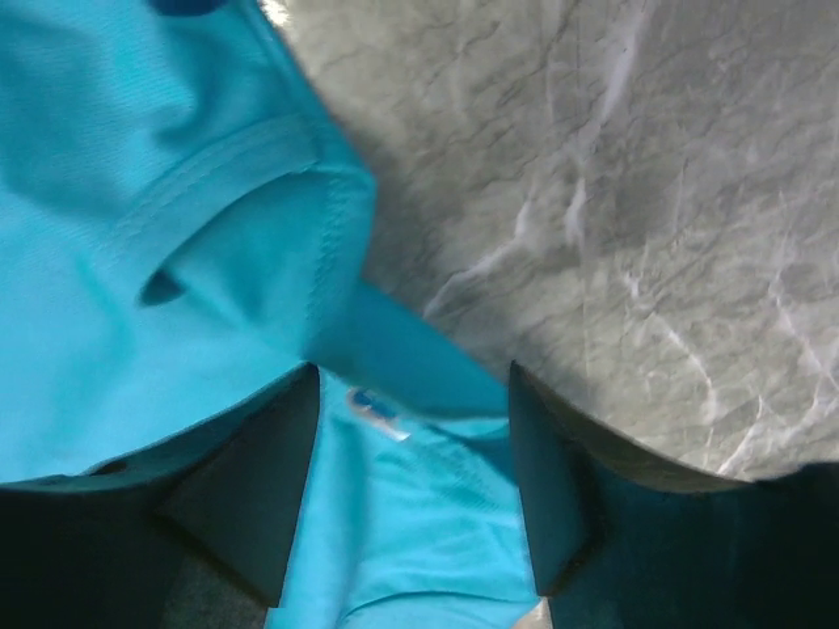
the teal cloth @ <188, 197> horizontal side vs hand	left
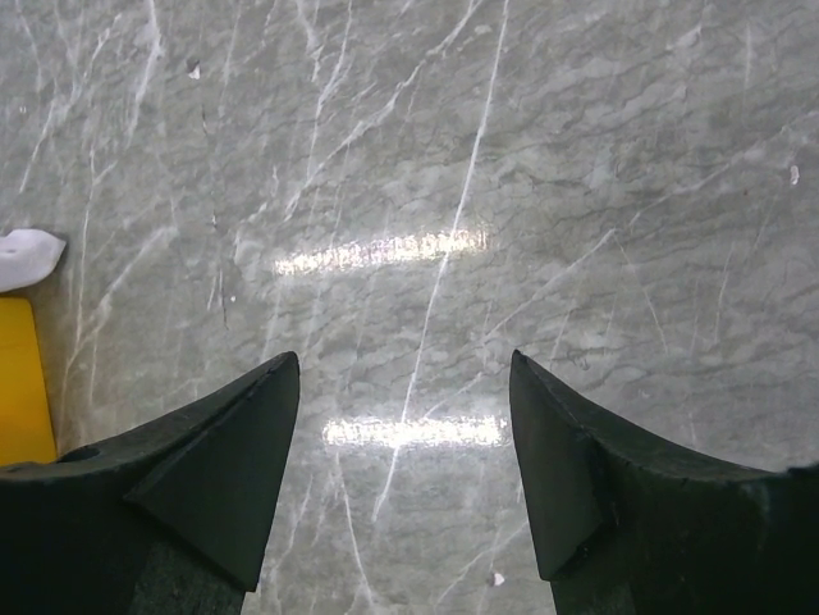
the white cloth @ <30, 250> horizontal side vs hand	left
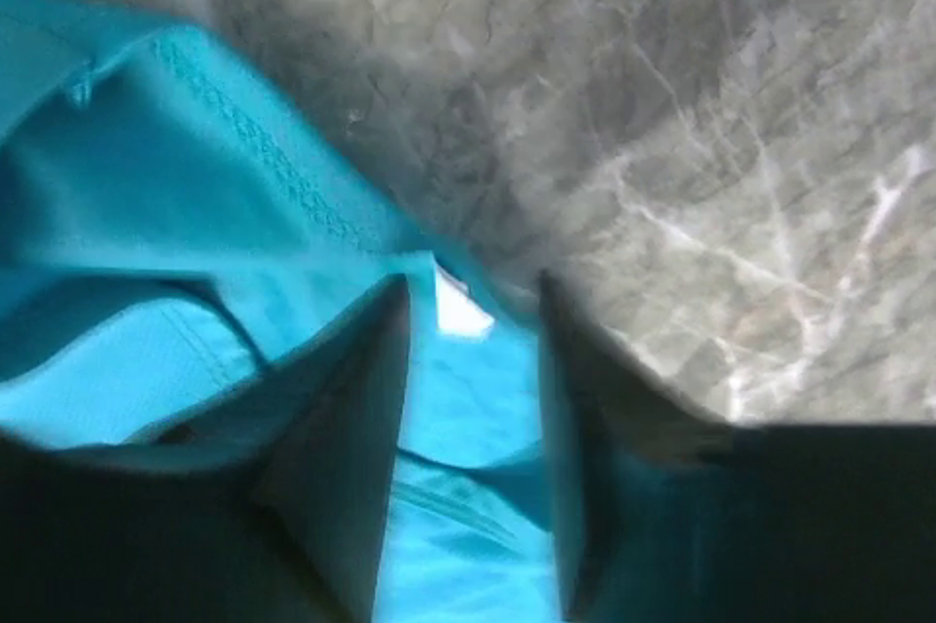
the teal cloth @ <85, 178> horizontal side vs hand	left
